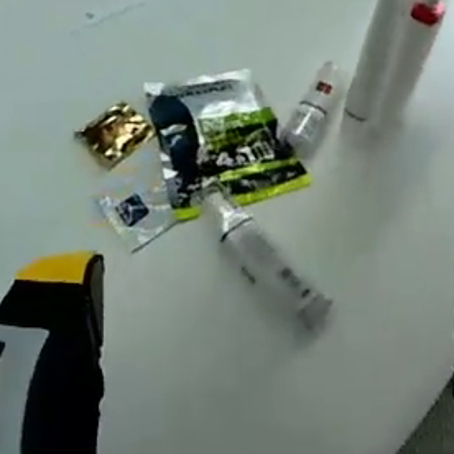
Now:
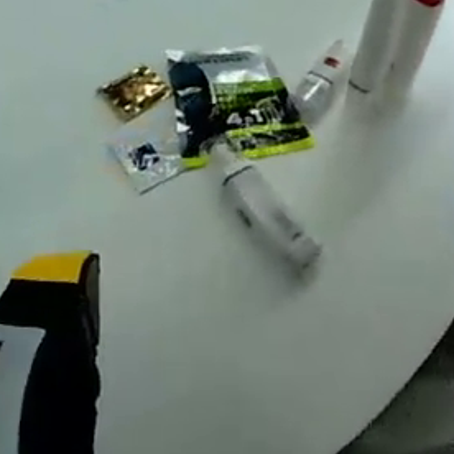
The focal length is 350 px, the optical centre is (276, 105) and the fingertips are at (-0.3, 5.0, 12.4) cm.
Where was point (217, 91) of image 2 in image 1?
[204, 128]
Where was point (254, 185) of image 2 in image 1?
[254, 239]
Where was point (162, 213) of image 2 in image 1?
[157, 272]
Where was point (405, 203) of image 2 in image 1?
[408, 236]
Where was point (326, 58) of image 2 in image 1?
[317, 83]
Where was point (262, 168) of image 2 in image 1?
[259, 216]
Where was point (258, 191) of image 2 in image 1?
[259, 246]
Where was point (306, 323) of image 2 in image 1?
[319, 375]
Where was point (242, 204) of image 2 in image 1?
[244, 262]
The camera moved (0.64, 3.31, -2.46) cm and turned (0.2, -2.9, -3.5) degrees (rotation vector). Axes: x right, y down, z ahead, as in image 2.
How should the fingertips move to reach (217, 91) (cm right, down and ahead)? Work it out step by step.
In image 1: (204, 128)
Lens distortion: small
Without the rotation = (204, 128) rotated by (-0.2, 2.9, 3.5) degrees = (221, 125)
Shift in y = 125 - 91 = 34 px
Pixels from centre = 125 - 105 = 20 px
Depth = (focal length × move down - pixels from centre × move ahead) / shift = (350 × 3.31 - 20 × (-2.46)) / 34 = (1158.5 - (-49.2)) / 34 = 1207.7 / 34 = 35.5 cm
Right of the camera = (x - centre x) × depth / focal length = (217 - 276) × 35.5 / 350 = -6.0 cm
Down from the camera = (y - centre y) × depth / focal length = (91 - 105) × 35.5 / 350 = -1.4 cm
From the fingertips = (right, down, depth) - fingertips = (-6.0, -1.4, 35.5) - (-0.3, 5.0, 12.4) = (-5.7, -6.4, 23.1) cm
Between the fingers? no
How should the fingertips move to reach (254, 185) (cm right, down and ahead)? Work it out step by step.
In image 1: (254, 239)
Lens distortion: too large to triangulate
Estimated depth ≈ 24.5 cm
Right of the camera = (x - centre x) × depth / focal length = (254 - 276) × 24.5 / 350 = -1.5 cm
Down from the camera = (y - centre y) × depth / focal length = (185 - 105) × 24.5 / 350 = 5.6 cm
From the fingertips = (right, down, depth) - fingertips = (-1.5, 5.6, 24.5) - (-0.3, 5.0, 12.4) = (-1.2, 0.6, 12.1) cm
Between the fingers? no
